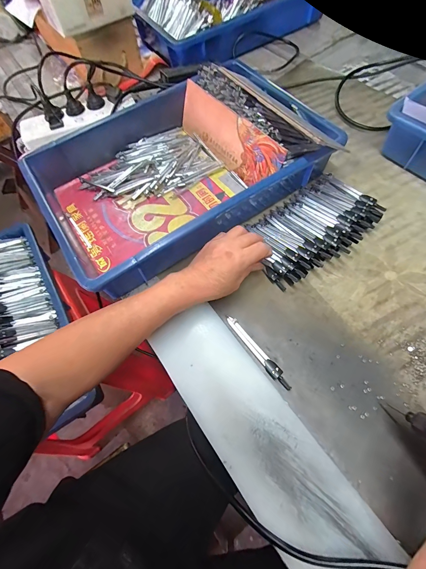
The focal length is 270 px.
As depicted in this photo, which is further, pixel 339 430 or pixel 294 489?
pixel 339 430

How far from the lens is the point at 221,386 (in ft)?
1.056

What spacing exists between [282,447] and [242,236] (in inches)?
9.49

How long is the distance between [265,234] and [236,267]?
10.7cm

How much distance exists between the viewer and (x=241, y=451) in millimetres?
291

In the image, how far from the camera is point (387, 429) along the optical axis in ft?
0.982

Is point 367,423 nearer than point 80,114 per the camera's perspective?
Yes

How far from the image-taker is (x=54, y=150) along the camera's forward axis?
43.5 cm

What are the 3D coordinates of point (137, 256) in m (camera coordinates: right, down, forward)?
(-0.091, -0.033, 0.330)

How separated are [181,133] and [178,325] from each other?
0.382 meters

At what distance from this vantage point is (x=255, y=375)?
0.327 meters

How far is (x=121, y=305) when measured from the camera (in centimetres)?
30.8

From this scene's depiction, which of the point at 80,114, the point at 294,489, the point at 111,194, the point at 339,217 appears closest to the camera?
the point at 294,489

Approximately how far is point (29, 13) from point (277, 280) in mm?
822

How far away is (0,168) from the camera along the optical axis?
131.8 centimetres

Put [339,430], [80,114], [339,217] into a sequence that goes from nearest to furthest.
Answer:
1. [339,430]
2. [339,217]
3. [80,114]

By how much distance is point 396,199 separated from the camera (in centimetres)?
43.3

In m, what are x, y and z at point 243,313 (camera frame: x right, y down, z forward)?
(0.041, 0.040, 0.367)

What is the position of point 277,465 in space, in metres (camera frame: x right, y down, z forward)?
(0.067, 0.188, 0.284)

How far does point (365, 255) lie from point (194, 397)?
30.8 cm

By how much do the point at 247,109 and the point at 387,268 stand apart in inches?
12.44

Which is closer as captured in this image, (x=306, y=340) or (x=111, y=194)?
(x=306, y=340)

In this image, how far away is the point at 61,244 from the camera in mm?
348
